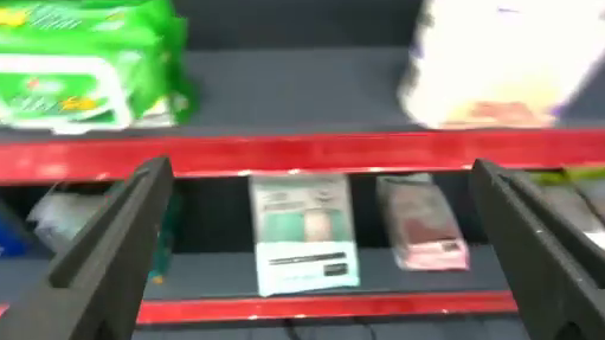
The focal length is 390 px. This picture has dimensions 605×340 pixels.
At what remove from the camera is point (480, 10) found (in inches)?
10.69

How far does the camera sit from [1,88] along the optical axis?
0.324 m

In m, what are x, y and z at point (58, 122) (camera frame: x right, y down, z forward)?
(-0.217, -0.042, 0.347)

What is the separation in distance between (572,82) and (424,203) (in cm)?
45.1

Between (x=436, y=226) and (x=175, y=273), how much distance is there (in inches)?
18.96

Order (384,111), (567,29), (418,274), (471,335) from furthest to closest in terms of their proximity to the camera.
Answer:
1. (471,335)
2. (418,274)
3. (384,111)
4. (567,29)

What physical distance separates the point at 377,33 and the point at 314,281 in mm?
394

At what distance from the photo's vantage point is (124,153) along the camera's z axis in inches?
14.40

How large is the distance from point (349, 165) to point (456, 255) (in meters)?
0.425

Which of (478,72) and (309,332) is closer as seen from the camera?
(478,72)

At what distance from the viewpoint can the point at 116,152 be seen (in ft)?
1.200

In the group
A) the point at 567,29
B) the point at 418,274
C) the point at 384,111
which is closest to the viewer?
the point at 567,29

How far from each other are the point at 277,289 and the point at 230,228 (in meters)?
0.174

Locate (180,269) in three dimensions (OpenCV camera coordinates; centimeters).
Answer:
(-22.1, 18.2, 70.4)

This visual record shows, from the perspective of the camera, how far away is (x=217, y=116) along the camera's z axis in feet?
1.223

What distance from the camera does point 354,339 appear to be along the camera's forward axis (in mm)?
1068

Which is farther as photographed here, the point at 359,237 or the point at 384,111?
the point at 359,237

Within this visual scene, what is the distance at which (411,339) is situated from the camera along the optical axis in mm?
1059

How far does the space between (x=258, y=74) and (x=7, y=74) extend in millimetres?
221

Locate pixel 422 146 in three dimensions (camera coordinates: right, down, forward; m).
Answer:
(0.108, -0.021, 0.356)

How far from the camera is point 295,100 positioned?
1.287 ft

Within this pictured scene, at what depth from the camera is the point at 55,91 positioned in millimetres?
320

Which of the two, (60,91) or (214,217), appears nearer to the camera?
(60,91)
